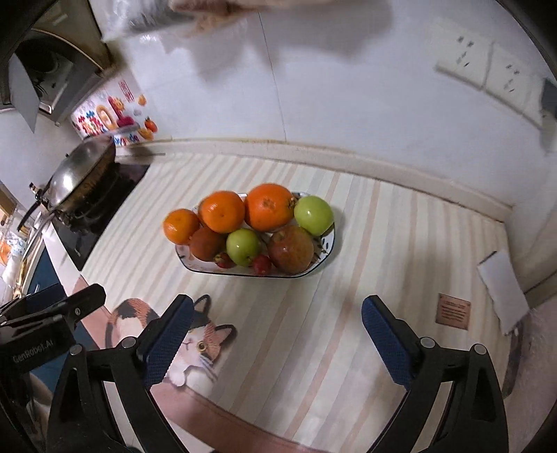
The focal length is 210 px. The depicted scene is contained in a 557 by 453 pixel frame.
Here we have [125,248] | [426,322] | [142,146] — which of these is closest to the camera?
[426,322]

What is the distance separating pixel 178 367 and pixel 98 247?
16.42 inches

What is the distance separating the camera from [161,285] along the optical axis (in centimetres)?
35.3

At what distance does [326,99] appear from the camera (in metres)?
0.310

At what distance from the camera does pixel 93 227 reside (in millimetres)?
493

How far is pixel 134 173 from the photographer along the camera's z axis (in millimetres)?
588

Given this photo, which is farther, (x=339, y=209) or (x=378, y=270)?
(x=339, y=209)

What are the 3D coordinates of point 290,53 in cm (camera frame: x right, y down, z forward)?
(2.1, -29.4, 25.3)

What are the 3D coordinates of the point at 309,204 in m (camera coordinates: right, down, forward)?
(0.046, -0.046, 0.302)

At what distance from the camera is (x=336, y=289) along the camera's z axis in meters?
0.302

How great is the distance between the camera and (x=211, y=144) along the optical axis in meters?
0.504

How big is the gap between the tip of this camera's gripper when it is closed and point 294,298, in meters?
0.186

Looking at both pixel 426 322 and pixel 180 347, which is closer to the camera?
pixel 426 322

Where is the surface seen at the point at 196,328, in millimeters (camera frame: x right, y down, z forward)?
(-128, 144, 303)

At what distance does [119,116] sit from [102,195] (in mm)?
307

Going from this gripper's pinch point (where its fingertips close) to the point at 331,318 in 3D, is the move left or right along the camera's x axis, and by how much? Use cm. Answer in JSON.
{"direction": "right", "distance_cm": 7.5}

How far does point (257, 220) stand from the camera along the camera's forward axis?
12.33 inches

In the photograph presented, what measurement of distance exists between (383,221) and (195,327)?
1.186ft

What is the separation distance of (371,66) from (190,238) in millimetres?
397

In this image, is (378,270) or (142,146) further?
(142,146)

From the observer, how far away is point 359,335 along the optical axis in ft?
0.851

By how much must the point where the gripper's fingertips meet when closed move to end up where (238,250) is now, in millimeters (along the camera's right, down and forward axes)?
(-56, -17, 175)

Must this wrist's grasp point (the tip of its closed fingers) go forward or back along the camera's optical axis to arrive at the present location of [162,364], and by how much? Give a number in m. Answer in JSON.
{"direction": "back", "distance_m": 0.056}

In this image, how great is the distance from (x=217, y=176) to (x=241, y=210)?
0.739 ft

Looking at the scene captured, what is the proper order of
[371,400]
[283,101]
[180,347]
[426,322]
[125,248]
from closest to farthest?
[371,400]
[426,322]
[180,347]
[283,101]
[125,248]

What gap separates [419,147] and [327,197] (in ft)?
0.674

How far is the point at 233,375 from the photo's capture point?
0.841 ft
